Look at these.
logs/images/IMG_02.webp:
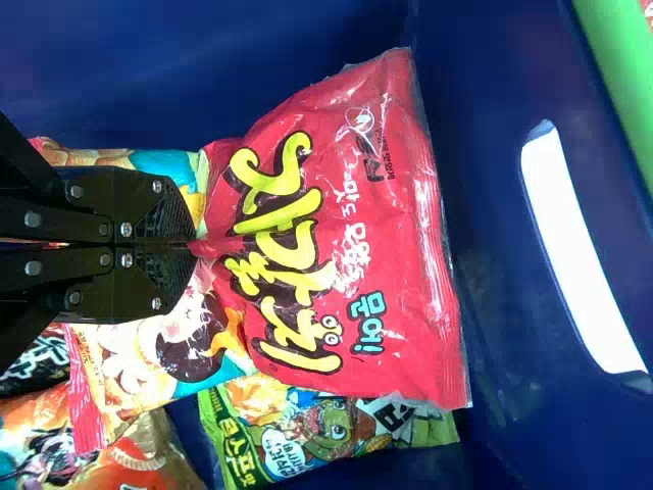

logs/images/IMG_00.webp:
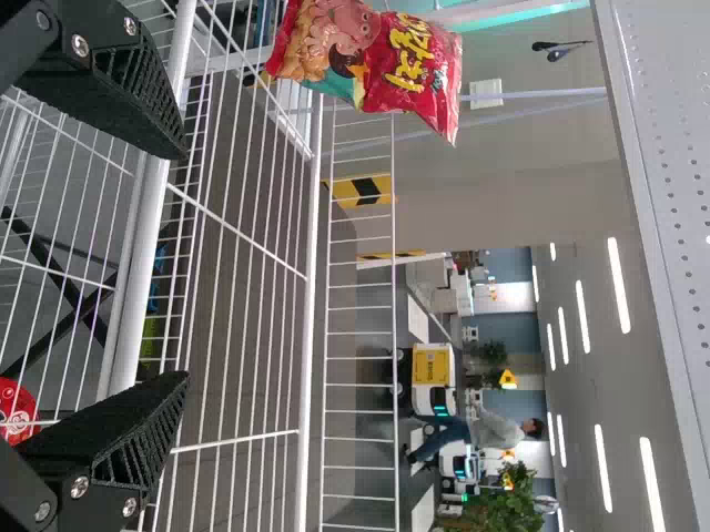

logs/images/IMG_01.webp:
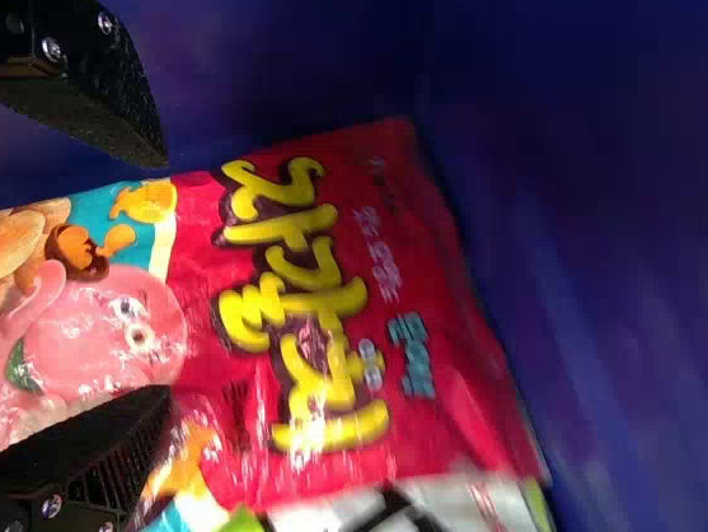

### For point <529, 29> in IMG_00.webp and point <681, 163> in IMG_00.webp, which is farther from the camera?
Looks like point <529, 29> in IMG_00.webp.

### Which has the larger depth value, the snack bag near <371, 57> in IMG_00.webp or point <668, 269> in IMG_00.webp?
It's the snack bag near <371, 57> in IMG_00.webp.

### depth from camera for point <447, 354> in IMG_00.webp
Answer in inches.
Point <447, 354> in IMG_00.webp sits about 182.4 in away.

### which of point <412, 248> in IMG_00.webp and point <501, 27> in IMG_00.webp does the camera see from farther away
My answer is point <412, 248> in IMG_00.webp.

